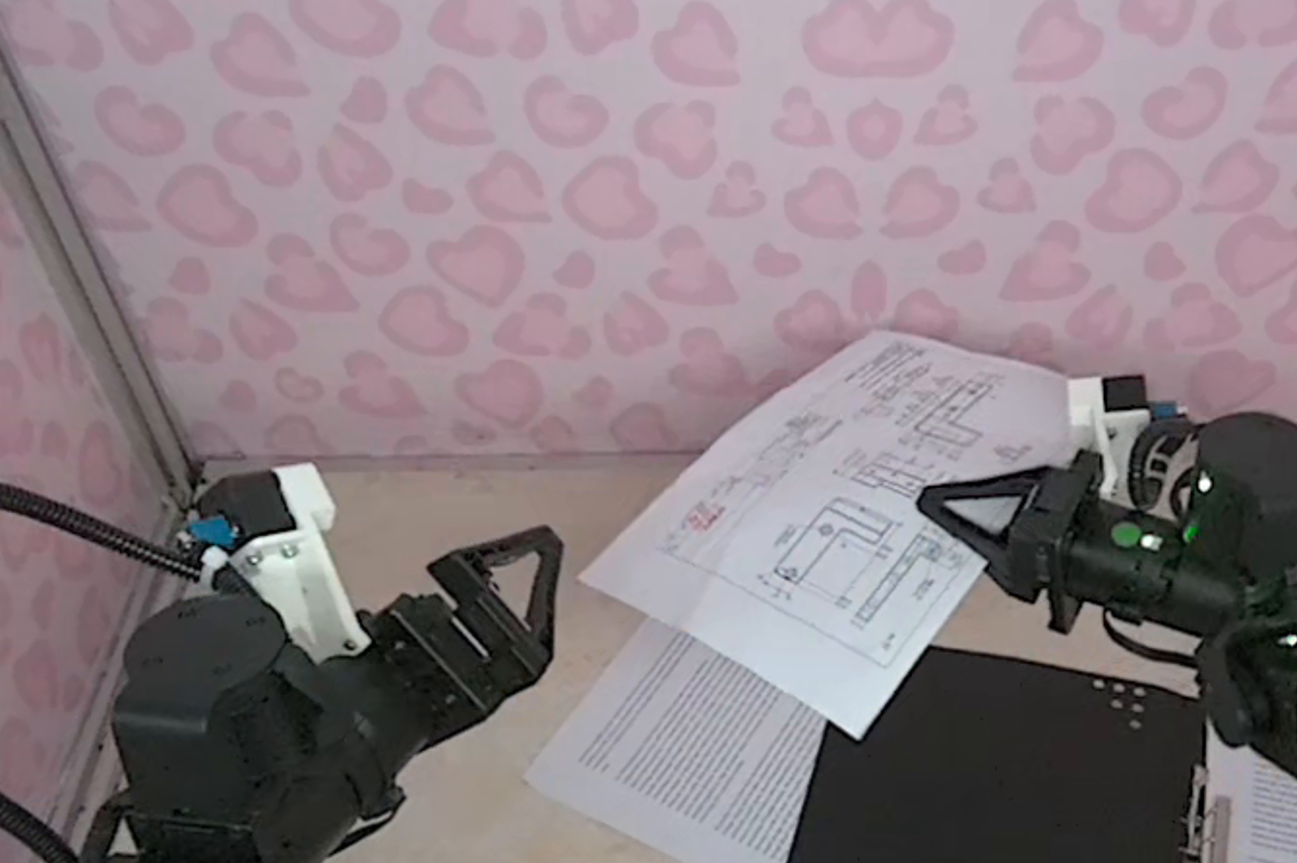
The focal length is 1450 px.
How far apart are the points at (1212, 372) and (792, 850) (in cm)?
54.8
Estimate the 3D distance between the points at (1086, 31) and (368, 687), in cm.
67.8
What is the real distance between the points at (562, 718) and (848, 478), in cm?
32.3
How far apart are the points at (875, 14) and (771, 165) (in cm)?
13.4
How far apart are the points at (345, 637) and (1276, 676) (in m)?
0.430
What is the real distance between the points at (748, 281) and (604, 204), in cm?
12.7
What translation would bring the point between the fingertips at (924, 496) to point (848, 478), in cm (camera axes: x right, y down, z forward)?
-4.3, -1.2, 2.8
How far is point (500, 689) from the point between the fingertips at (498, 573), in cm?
9.9
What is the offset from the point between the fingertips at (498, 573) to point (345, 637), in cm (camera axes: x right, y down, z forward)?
-4.7, 2.8, -9.4
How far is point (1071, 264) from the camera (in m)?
1.128
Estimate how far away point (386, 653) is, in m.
0.628
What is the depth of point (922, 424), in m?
0.905
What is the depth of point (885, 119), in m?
1.035
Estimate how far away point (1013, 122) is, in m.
1.035
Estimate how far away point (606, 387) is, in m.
1.209
